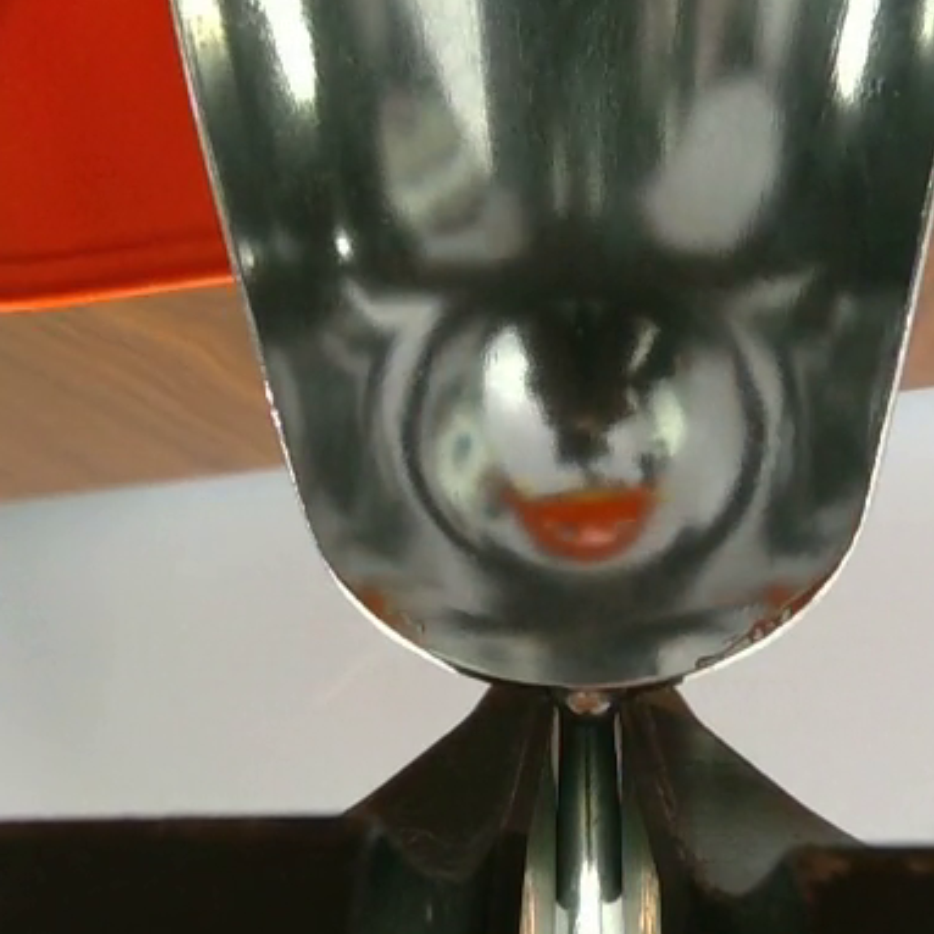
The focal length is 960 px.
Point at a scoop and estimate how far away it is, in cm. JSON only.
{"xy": [574, 206], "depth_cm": 8.0}
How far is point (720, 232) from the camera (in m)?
0.081
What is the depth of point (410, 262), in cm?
8.3
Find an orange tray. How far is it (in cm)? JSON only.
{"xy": [1, 145], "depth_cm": 13.2}
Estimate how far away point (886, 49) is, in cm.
7.4
